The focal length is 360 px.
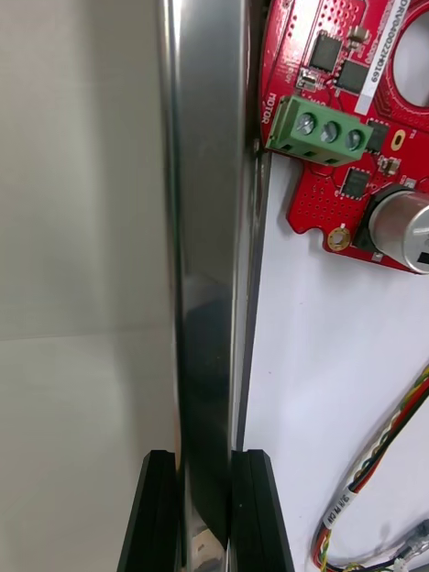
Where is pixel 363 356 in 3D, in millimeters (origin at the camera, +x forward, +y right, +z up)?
(152, 62, -29)

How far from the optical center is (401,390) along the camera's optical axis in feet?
0.539

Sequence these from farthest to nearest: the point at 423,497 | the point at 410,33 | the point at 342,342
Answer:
the point at 423,497 > the point at 342,342 > the point at 410,33

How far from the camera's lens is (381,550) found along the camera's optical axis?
22.0 centimetres

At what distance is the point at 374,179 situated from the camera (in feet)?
0.378

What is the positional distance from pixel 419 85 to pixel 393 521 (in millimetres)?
225

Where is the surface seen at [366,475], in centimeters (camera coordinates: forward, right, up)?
(17.7, 7.4, -9.3)

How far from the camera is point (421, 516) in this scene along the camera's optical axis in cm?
21.4

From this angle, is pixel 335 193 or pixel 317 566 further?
pixel 317 566

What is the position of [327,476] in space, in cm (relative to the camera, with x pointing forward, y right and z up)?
(17.9, 5.6, -9.5)

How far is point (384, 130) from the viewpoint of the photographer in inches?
4.28

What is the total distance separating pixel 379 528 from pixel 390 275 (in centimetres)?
16.4

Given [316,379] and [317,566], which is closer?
[316,379]

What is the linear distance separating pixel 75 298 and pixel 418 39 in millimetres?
131

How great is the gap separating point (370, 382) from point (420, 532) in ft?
0.445

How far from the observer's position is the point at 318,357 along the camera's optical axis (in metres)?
0.149

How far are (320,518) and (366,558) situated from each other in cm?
6.0

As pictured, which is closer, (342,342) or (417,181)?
(417,181)

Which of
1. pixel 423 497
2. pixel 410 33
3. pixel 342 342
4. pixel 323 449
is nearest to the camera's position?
pixel 410 33

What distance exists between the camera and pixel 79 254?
120 millimetres

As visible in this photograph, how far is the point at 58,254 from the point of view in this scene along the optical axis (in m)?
0.119

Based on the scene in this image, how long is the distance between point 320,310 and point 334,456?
8.3 centimetres

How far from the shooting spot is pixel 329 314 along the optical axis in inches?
5.54
